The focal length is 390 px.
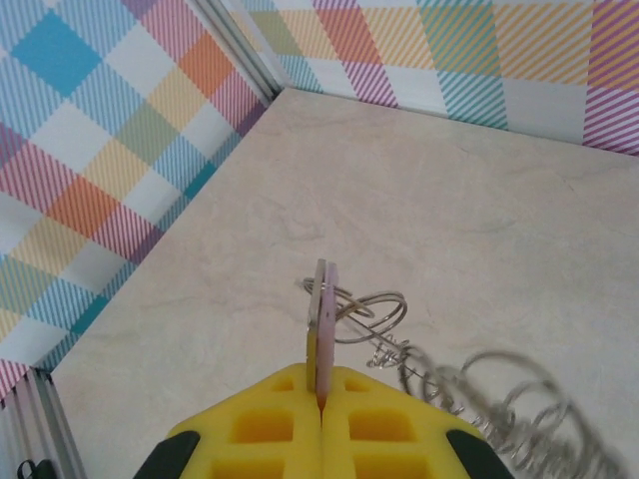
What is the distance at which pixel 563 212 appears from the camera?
41.5cm

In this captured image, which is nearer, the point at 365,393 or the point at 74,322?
the point at 365,393

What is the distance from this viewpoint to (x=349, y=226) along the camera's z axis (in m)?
0.54

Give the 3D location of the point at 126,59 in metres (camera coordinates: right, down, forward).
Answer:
(-0.317, -0.306, 0.654)

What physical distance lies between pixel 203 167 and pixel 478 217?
1.892ft

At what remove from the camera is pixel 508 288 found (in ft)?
1.32

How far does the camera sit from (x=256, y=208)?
0.66 meters

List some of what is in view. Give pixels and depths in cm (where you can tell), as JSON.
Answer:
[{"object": "tiny lilac key", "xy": [321, 330], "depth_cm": 7.7}, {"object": "large grey metal keyring", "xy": [429, 379]}]

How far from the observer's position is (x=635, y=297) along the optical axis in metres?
0.35

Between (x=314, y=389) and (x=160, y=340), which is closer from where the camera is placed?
(x=314, y=389)

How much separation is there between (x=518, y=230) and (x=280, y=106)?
52.1 centimetres

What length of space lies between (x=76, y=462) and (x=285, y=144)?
1.948 ft

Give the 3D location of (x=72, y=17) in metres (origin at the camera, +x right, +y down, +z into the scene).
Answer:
(-0.365, -0.337, 0.586)

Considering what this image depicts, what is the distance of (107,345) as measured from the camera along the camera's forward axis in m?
0.66

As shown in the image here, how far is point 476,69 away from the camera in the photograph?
18.01 inches

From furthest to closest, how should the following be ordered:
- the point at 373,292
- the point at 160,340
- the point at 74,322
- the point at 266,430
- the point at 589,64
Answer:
1. the point at 74,322
2. the point at 160,340
3. the point at 373,292
4. the point at 589,64
5. the point at 266,430

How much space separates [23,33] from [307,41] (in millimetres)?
411

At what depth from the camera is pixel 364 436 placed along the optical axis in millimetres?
72
